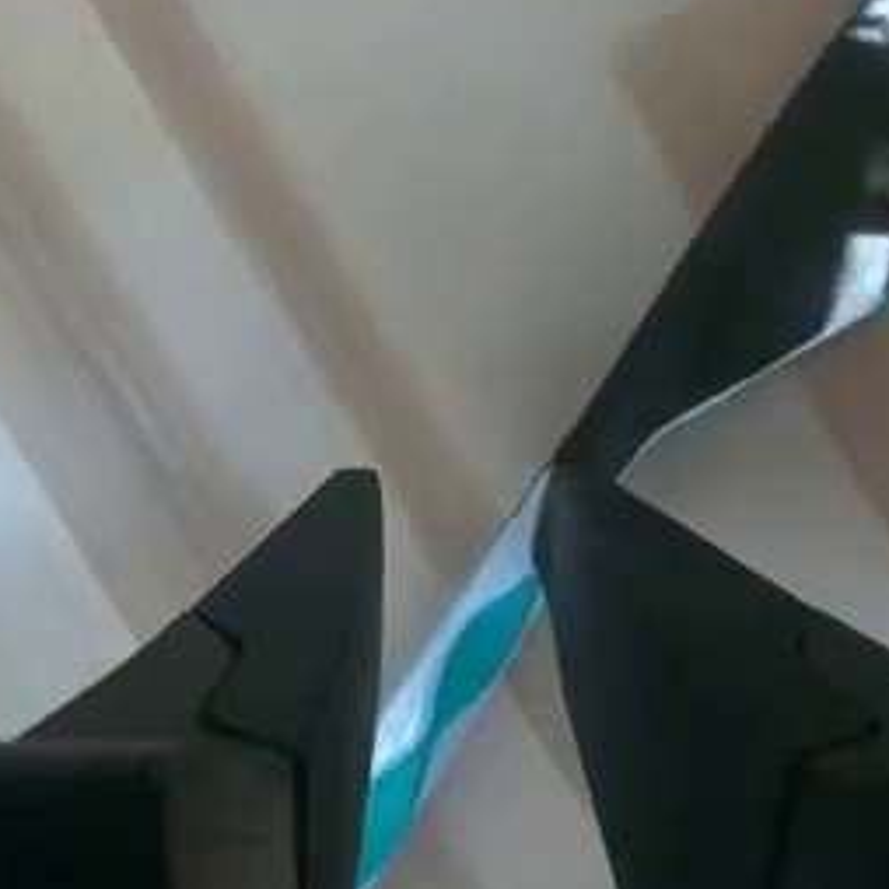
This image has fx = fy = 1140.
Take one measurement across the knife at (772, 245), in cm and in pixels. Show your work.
Actual span ~ 1.7 cm
Edges: (717, 207), (873, 314)
Span in the image = sqrt((873 - 717)**2 + (314 - 207)**2) = 189 px
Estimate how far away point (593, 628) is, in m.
0.091
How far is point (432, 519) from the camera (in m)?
0.126
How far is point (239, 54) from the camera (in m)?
0.121
